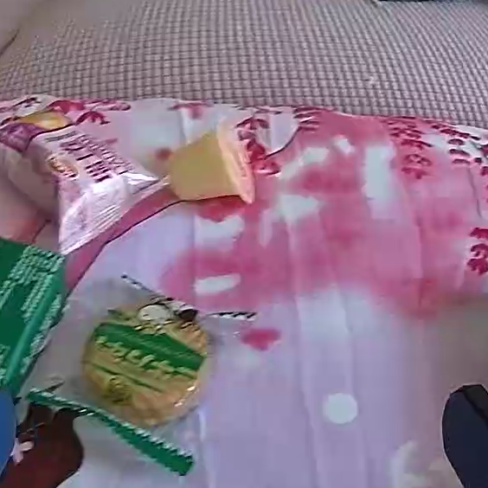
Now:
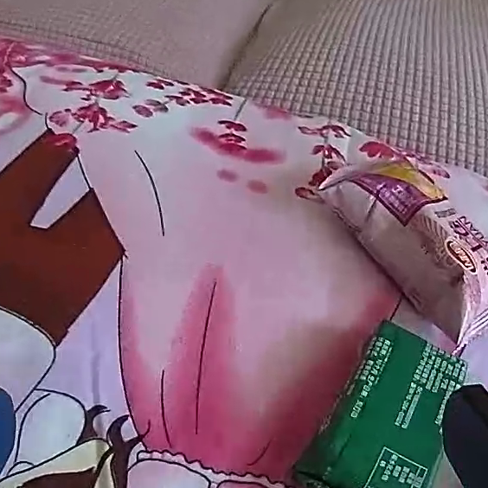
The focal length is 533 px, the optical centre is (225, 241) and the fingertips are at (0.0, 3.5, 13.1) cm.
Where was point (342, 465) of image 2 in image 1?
out of view
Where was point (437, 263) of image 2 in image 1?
[44, 180]
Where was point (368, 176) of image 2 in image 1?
[2, 128]
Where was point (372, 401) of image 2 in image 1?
out of view
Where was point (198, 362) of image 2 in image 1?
out of view
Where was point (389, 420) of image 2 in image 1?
out of view
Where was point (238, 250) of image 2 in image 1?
out of view
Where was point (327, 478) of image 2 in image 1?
out of view
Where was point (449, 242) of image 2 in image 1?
[51, 159]
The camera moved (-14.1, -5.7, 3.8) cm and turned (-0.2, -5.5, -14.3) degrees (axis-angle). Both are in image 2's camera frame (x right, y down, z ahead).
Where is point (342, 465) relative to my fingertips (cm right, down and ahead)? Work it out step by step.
Match in image 1: out of view, so can't triangulate
Depth ≈ 16.0 cm
Right of the camera ≈ 3.8 cm
Down from the camera ≈ 7.3 cm
From the fingertips = (right, down, depth) - fingertips = (3.8, 7.3, 16.0) - (0.0, 3.5, 13.1) = (3.8, 3.8, 2.9) cm
Between the fingers? no
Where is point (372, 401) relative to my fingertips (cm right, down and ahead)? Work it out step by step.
Match in image 1: out of view, so can't triangulate
Depth ≈ 17.6 cm
Right of the camera ≈ 5.2 cm
Down from the camera ≈ 5.6 cm
From the fingertips = (right, down, depth) - fingertips = (5.2, 5.6, 17.6) - (0.0, 3.5, 13.1) = (5.2, 2.1, 4.5) cm
Between the fingers? no
